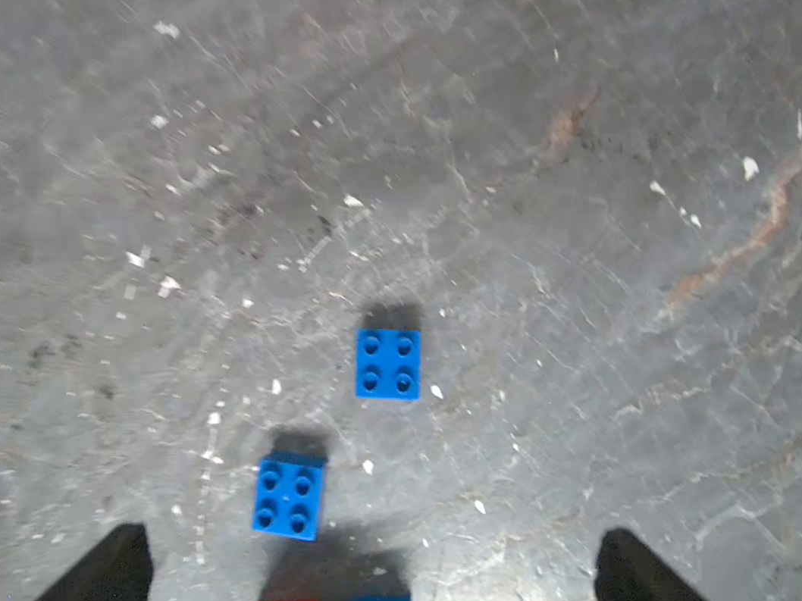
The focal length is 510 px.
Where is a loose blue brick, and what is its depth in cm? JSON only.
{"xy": [291, 496], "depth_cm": 24.6}
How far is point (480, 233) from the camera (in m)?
0.27
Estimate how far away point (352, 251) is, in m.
0.28
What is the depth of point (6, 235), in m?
0.29
